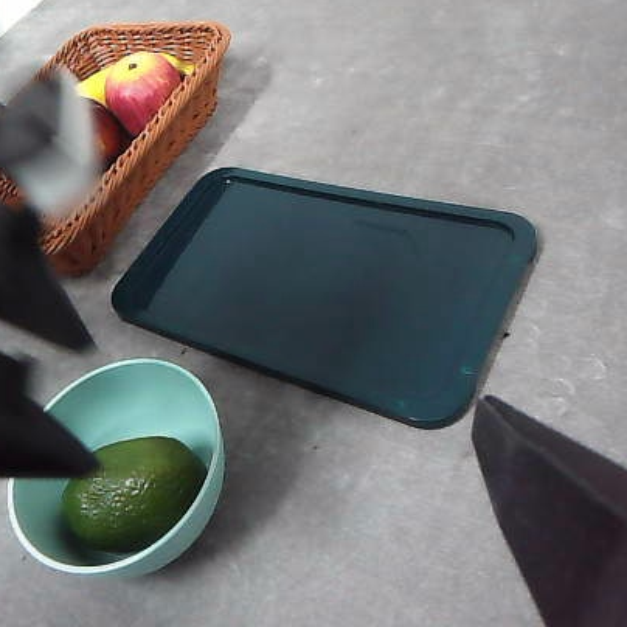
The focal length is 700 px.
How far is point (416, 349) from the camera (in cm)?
41.4
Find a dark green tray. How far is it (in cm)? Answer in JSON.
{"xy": [365, 297], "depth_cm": 45.3}
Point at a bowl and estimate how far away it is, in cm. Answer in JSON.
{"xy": [134, 398], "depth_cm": 41.9}
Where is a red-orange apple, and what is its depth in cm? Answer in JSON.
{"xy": [140, 79], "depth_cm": 58.7}
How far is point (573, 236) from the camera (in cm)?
43.8
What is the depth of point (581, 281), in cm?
41.5
